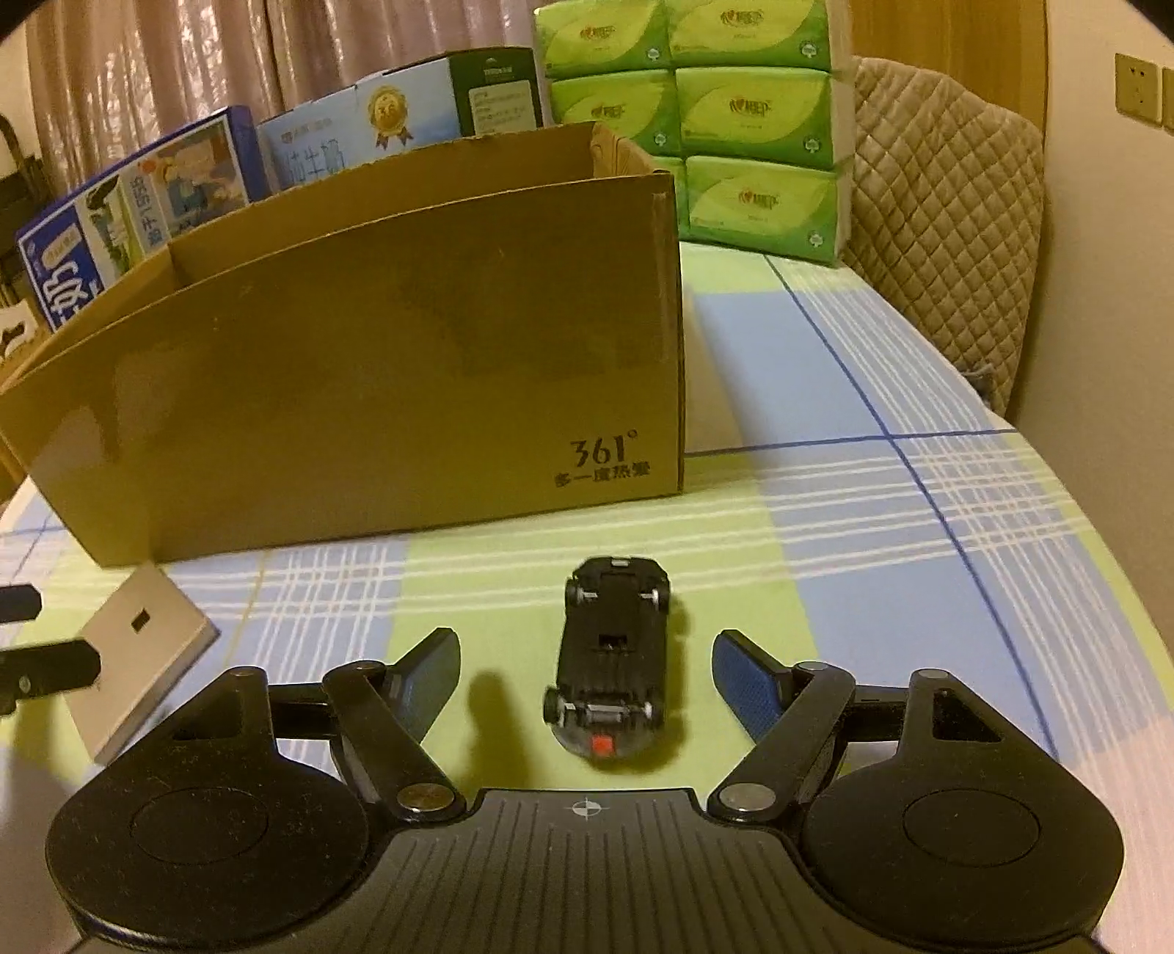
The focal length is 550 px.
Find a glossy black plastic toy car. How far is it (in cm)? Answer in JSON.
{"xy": [613, 660], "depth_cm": 15.0}
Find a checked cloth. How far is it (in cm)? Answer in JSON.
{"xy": [844, 513], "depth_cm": 20.6}
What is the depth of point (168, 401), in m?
0.16
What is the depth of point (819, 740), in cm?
7.0
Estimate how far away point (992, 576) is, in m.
0.17
